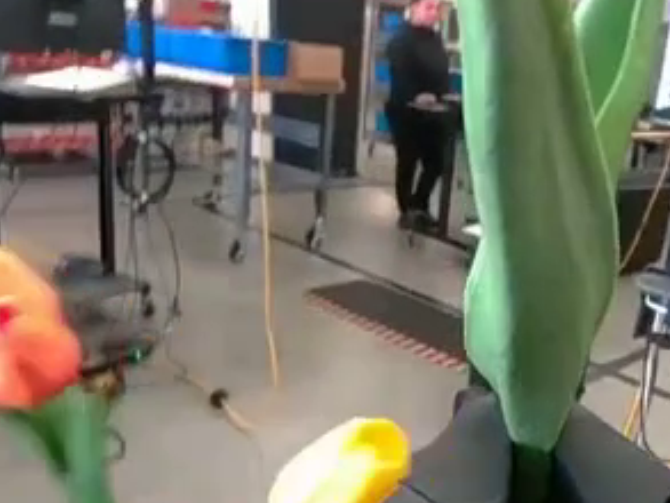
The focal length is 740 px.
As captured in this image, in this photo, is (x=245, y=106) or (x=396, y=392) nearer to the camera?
(x=396, y=392)

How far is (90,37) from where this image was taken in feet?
10.143

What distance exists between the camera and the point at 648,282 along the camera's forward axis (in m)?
0.974

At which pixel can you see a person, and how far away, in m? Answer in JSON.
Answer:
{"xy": [415, 67], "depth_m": 4.515}

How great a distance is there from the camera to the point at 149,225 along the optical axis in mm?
4476

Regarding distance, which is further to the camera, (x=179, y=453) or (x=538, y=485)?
(x=179, y=453)

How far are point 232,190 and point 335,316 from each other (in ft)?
6.012

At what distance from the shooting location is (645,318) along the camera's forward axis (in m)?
1.003

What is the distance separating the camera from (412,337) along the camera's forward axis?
3.276 meters

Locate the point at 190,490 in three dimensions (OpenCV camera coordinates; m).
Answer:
(-0.404, 0.686, 2.174)

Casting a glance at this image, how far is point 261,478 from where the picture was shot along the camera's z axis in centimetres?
223.1

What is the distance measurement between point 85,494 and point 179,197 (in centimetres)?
497.9

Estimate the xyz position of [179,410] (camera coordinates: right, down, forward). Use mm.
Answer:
(-520, 547, 2624)

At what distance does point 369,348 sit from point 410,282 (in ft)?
2.698

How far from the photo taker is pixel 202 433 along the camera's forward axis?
2.490 metres

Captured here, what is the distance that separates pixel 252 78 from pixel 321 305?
4.173ft

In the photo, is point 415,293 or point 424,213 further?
point 424,213

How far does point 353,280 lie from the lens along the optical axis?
396.7 centimetres
